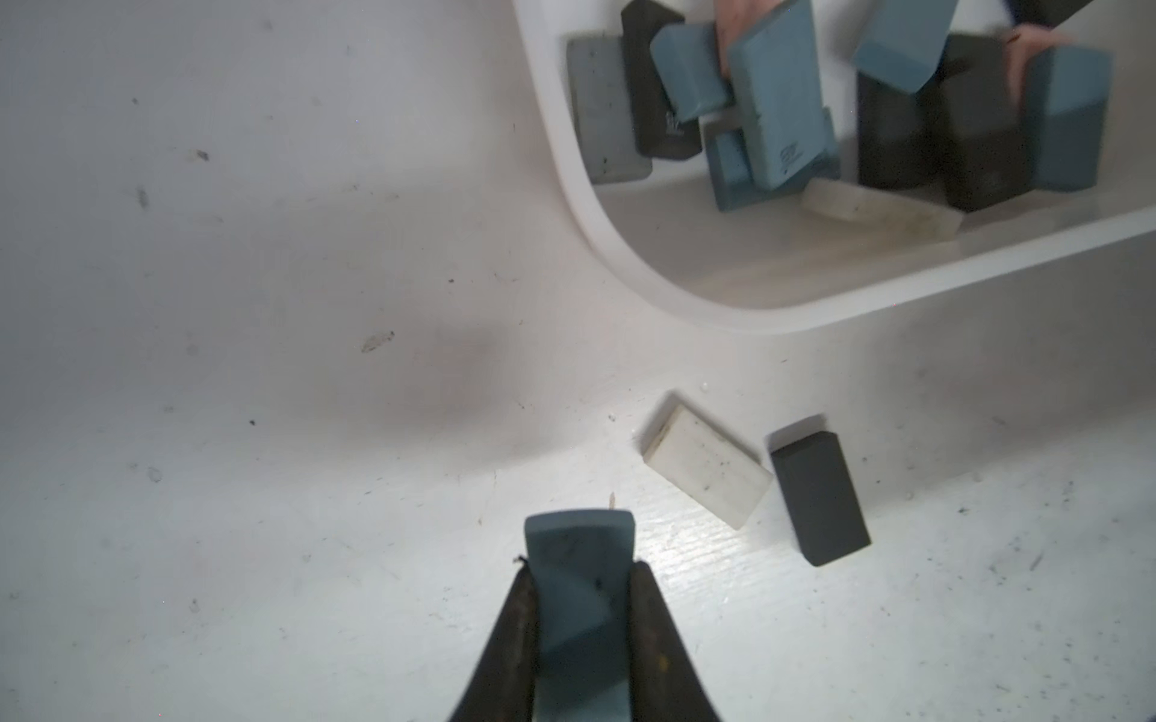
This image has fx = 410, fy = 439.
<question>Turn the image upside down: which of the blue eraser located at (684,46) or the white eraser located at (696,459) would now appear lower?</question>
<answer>the blue eraser</answer>
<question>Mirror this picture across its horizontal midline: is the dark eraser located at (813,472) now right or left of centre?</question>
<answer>right</answer>
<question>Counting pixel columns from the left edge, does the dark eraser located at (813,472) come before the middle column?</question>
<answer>no</answer>
